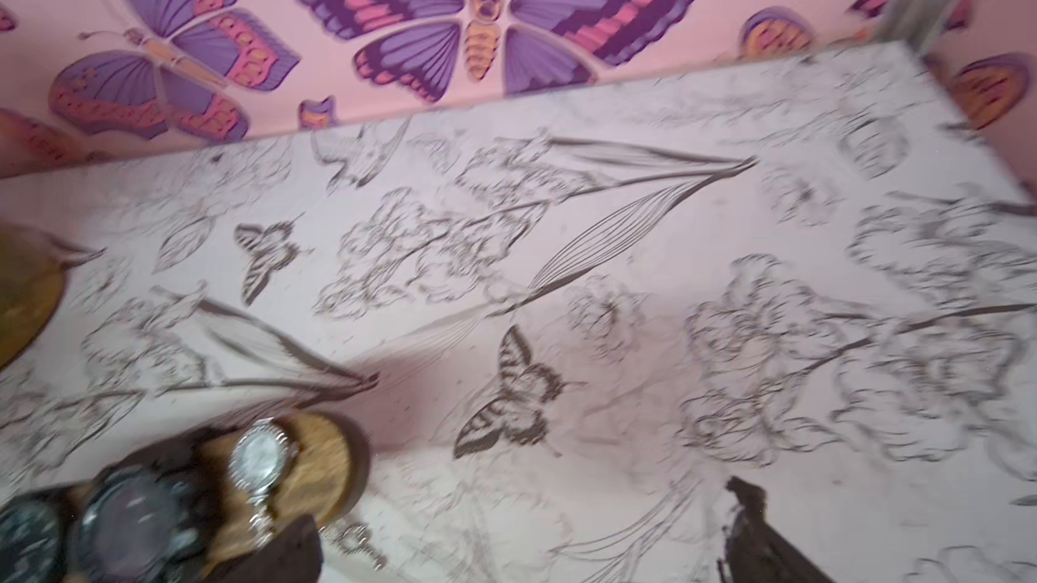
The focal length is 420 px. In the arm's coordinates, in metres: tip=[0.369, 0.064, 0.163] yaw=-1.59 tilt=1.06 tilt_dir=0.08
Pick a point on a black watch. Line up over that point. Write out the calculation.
Black watch: pixel (148, 524)
Where the gripper would land: (571, 574)
Offset right in the picture ≈ -0.167 m
Offset up in the picture ≈ 0.012 m
Picture right, in the arm's axes = (cos(yaw), sin(yaw)) = (cos(-1.59), sin(-1.59)) = (-0.019, -1.000)
Picture up, in the arm's axes = (-sin(yaw), cos(yaw)) = (1.000, -0.019)
Move = offset right × picture right + offset up × picture up = -0.167 × (-0.019, -1.000) + 0.012 × (1.000, -0.019) = (0.015, 0.167) m
Target = tip + move = (0.369, 0.064) + (0.015, 0.167) = (0.384, 0.231) m
Distance to move = √(0.015² + 0.167²) = 0.168 m
Already lined up (within 0.02 m)? 0.168 ≥ 0.02, so no
